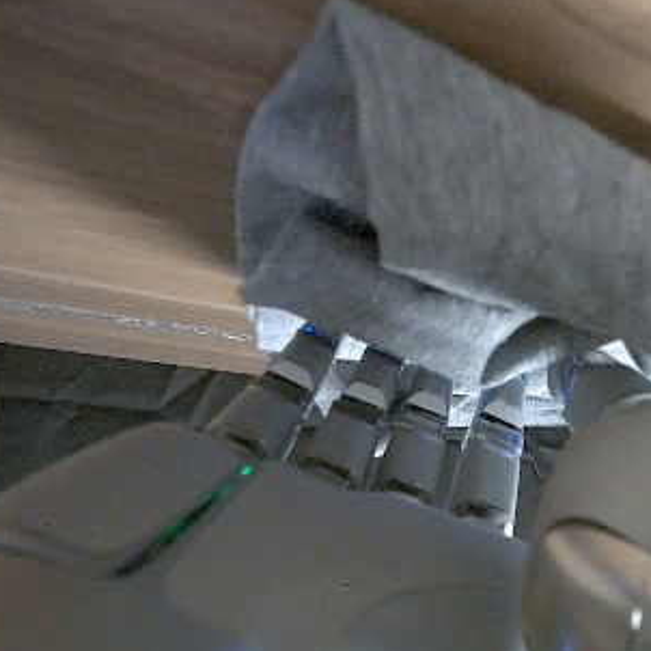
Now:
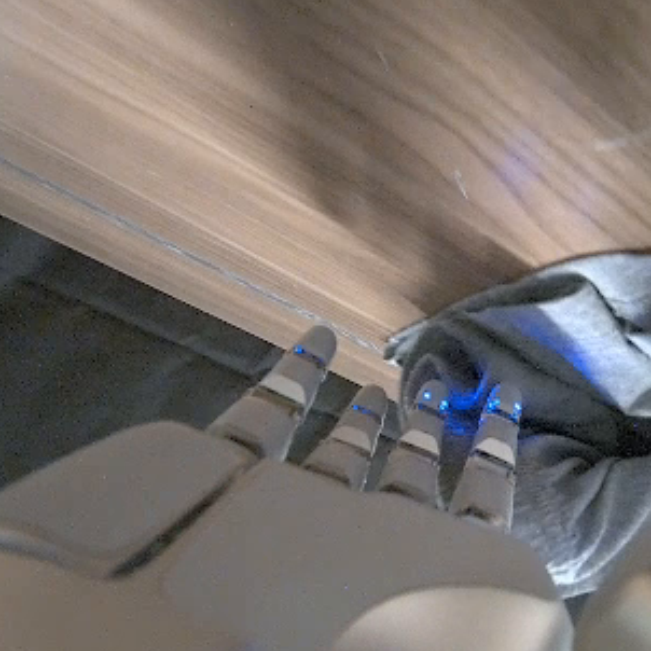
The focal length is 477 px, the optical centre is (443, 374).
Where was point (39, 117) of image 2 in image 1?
out of view
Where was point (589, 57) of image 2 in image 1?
out of view
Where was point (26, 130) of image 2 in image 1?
out of view
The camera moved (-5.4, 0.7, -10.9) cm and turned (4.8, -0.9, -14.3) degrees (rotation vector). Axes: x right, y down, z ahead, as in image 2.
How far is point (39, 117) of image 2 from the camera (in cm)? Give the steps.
Same point in image 1: out of view, so can't triangulate
Depth by eye ≈ 23.5 cm
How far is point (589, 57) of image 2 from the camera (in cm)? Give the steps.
Same point in image 1: out of view, so can't triangulate
Depth by eye ≈ 9.6 cm
